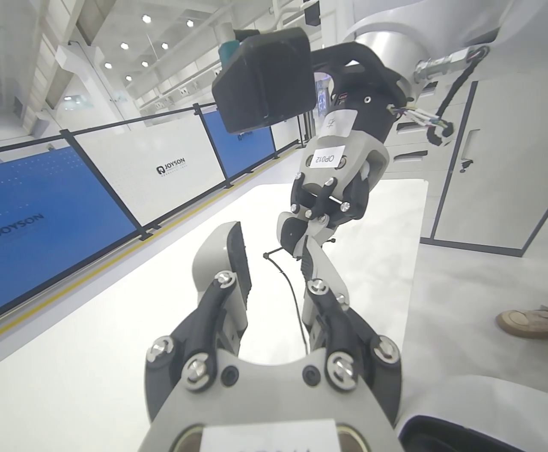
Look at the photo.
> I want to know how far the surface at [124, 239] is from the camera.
approximately 2.31 metres
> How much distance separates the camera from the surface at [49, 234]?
approximately 1.86 metres
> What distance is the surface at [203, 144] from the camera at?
approximately 2.60 metres
